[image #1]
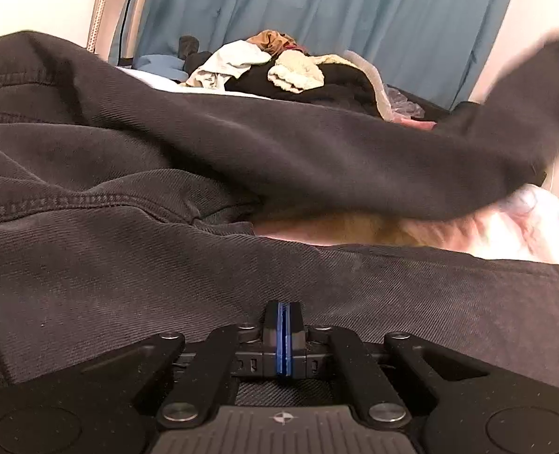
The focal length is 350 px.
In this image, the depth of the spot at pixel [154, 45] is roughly 1.173 m.
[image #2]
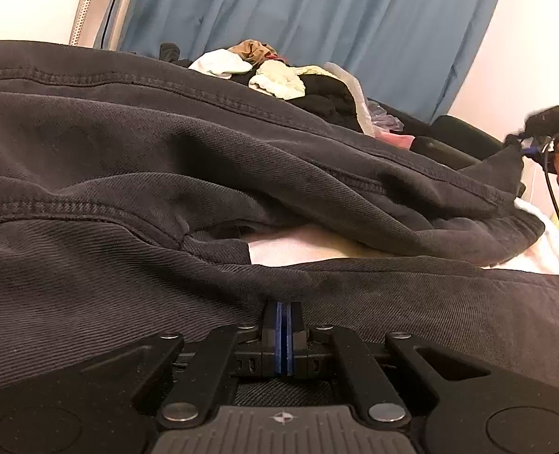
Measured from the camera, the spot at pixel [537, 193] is 1.210 m away.
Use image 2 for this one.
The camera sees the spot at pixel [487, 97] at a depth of 1.488 m.
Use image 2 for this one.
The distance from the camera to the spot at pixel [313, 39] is 1.347 m.
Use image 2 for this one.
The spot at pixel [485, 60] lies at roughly 1.489 m from the camera.
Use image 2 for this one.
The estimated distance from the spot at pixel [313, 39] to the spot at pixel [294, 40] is 0.087 m.
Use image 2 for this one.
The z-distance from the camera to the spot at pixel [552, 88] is 1.128 m.
